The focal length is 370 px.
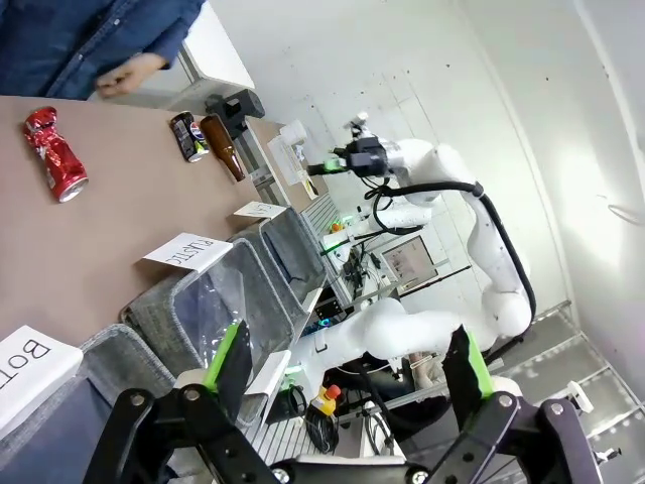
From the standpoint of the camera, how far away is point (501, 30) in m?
2.552

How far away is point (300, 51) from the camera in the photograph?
3286 mm

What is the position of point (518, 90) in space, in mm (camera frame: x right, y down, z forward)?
(1801, -1444, 2813)

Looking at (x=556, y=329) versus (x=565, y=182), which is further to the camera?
(x=556, y=329)

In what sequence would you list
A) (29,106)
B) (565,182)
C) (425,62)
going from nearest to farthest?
1. (29,106)
2. (565,182)
3. (425,62)

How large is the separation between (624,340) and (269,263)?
11.578 feet

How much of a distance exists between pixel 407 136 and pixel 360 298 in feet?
6.402

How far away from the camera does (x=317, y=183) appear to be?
2.851 metres

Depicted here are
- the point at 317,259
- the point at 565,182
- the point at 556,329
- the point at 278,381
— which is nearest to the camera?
the point at 278,381

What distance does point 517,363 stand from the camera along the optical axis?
343.7 cm

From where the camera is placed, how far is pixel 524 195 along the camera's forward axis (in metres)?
3.258

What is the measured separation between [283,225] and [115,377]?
2.247 feet

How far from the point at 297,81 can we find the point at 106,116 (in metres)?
3.185

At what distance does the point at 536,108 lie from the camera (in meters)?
2.685

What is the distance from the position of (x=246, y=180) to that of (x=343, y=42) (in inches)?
111.98

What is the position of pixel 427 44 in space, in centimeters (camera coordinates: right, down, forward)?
(101.3, -194.8, 305.2)

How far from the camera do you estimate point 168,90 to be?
7.345ft

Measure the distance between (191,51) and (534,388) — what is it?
3.873 metres

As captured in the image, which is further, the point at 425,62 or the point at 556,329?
the point at 556,329

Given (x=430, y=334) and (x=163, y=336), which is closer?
(x=163, y=336)

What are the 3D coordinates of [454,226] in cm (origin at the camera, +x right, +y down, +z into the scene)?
(122.1, -19.5, 324.9)

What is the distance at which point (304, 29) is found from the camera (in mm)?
3195

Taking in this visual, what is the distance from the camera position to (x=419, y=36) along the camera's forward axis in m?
3.041
